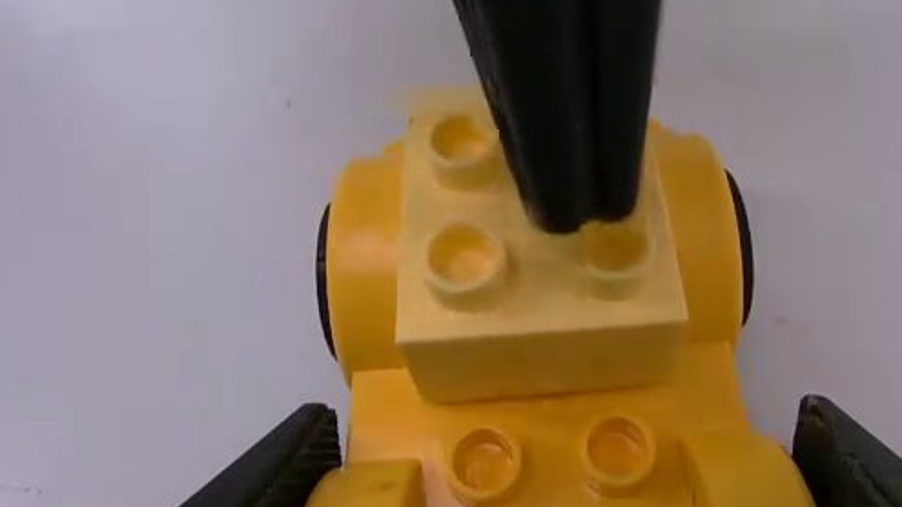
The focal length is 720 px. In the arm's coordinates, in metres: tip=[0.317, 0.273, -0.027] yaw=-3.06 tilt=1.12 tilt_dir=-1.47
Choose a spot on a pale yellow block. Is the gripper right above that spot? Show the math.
Pale yellow block: pixel (542, 354)
Spot straight below the gripper: (565, 443)
Offset right in the picture: about -0.002 m
Offset up in the picture: about 0.004 m
Picture right, in the arm's axes = (cos(yaw), sin(yaw)) = (cos(-3.06), sin(-3.06)) = (-0.997, -0.082)
Picture up, in the arm's axes = (-sin(yaw), cos(yaw)) = (0.082, -0.997)
Move = offset right * picture right + offset up * picture up = -0.002 * (-0.997, -0.082) + 0.004 * (0.082, -0.997) = (0.002, -0.004) m
Goal = tip + move = (0.317, 0.273) + (0.002, -0.004) = (0.319, 0.269) m
Length of the move = sqrt(0.002^2 + (-0.004)^2) = 0.004 m
Lined up (within 0.02 m)? 0.004 < 0.02, so yes
